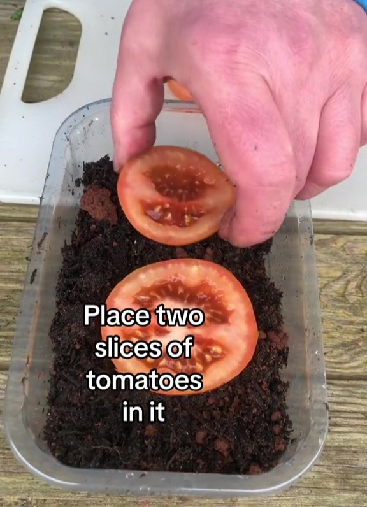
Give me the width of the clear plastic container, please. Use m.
~0.144 m.

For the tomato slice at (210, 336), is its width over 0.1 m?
No.

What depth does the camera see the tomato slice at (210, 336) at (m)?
~0.330 m.

